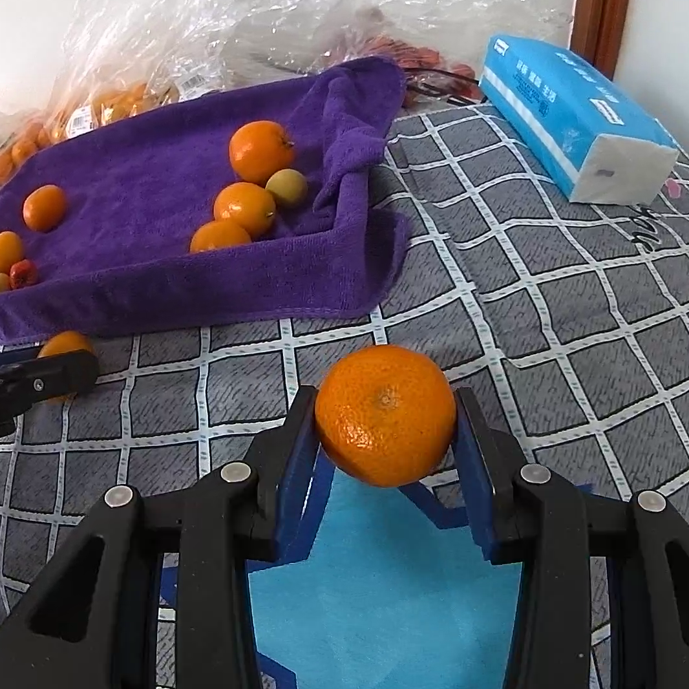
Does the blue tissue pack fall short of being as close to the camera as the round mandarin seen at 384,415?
yes
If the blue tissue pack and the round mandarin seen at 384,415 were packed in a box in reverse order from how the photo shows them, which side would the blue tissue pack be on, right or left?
left
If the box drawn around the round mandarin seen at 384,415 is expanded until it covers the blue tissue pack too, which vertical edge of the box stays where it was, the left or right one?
left
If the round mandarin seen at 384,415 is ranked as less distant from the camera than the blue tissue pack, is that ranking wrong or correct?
correct
